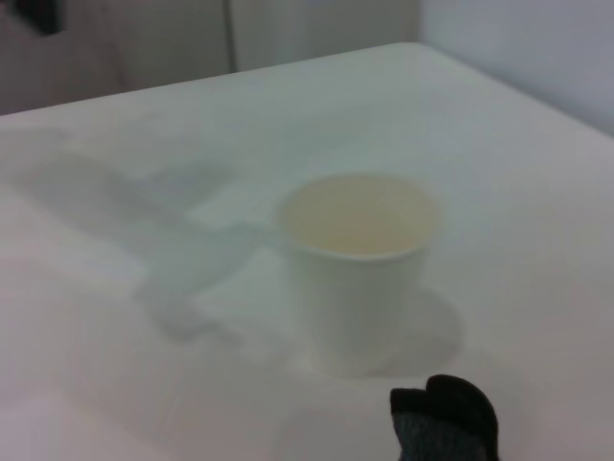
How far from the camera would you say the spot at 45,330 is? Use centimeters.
It's 33.7 cm away.
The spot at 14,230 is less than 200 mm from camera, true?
No
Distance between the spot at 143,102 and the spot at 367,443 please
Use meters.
My estimate is 0.452 m.
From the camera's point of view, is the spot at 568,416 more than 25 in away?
No
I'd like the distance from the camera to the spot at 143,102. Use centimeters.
Its depth is about 60.5 cm.
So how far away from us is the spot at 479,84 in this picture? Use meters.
Around 0.626 m.
